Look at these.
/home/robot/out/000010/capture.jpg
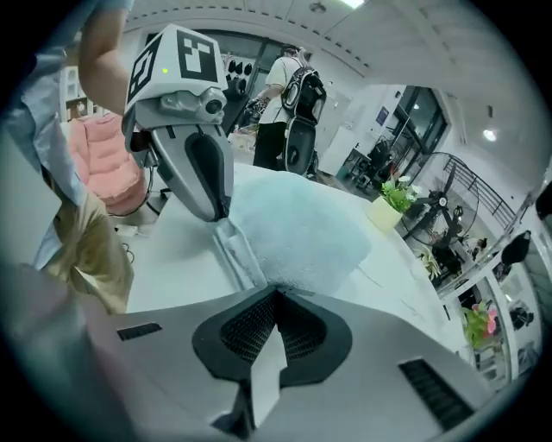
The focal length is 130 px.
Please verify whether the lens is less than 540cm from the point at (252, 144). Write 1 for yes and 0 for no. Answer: 1
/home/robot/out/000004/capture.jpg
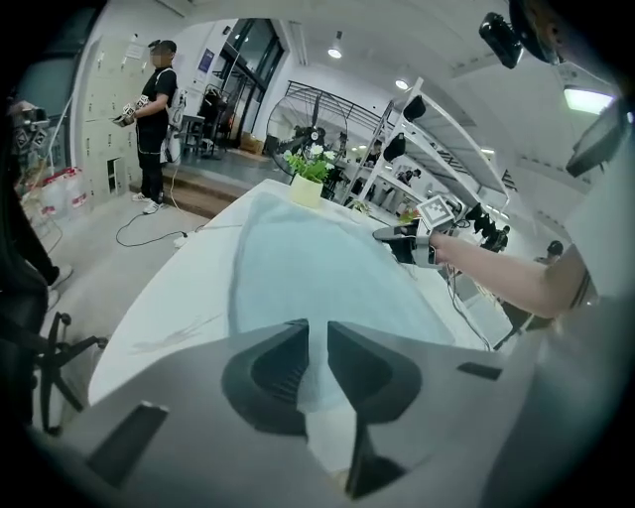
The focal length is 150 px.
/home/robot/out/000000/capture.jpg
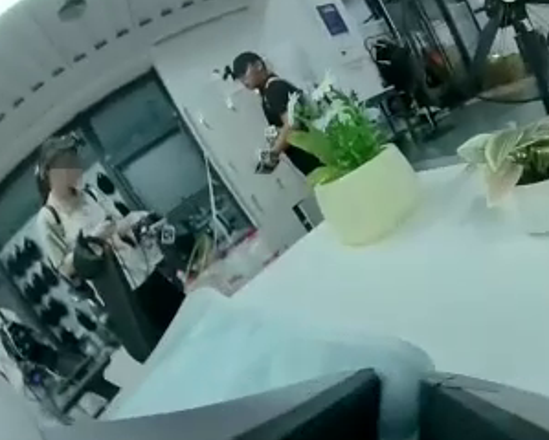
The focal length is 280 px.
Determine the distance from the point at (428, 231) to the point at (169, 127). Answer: Around 341.7cm.
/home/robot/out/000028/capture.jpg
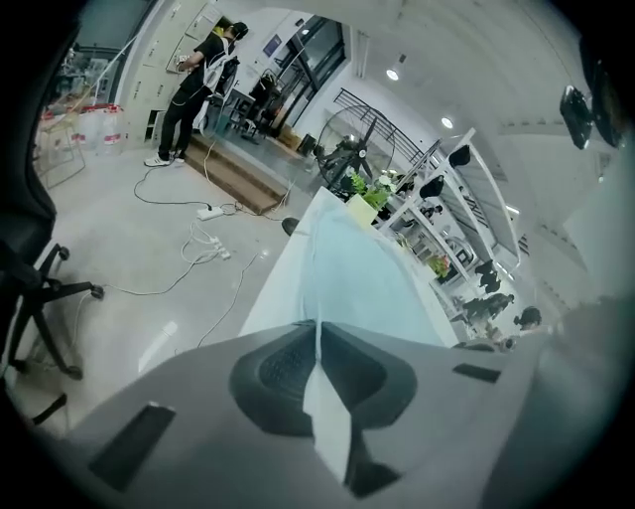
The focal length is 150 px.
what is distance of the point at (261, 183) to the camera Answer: Around 162.3cm.
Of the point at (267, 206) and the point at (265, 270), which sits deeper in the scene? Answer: The point at (267, 206).
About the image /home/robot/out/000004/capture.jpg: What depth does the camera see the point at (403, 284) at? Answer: Around 25.1cm.
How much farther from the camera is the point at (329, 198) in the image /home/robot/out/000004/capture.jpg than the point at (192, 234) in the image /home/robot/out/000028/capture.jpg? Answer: 186.5cm.
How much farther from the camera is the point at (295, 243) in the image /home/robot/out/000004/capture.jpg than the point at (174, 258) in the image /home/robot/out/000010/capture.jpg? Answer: 12.2cm.
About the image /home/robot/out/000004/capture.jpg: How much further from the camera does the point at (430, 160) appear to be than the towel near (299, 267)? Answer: Around 99.0cm.
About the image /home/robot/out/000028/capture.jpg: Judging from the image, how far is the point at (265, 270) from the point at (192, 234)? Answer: Around 59.2cm.
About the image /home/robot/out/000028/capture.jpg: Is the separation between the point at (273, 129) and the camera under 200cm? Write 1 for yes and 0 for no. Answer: 0
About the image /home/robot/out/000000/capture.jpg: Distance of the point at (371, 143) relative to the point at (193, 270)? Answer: Around 289.4cm.
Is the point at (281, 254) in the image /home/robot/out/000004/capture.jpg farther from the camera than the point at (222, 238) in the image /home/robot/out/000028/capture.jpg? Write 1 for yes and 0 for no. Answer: 0
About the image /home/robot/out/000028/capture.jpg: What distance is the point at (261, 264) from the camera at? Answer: Around 111.0cm.
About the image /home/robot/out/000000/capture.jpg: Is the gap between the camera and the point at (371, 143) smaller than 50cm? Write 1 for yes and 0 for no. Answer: 1
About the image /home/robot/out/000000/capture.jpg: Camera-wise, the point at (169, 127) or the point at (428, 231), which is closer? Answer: The point at (428, 231).
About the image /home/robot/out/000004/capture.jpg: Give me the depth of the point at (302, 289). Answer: Around 15.9cm.
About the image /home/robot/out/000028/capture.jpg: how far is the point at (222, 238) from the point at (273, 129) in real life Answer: Around 505.9cm.
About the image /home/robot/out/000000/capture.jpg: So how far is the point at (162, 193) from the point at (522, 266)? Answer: Around 338.4cm.
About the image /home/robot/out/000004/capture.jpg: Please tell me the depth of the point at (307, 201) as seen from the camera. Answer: Around 44.8cm.
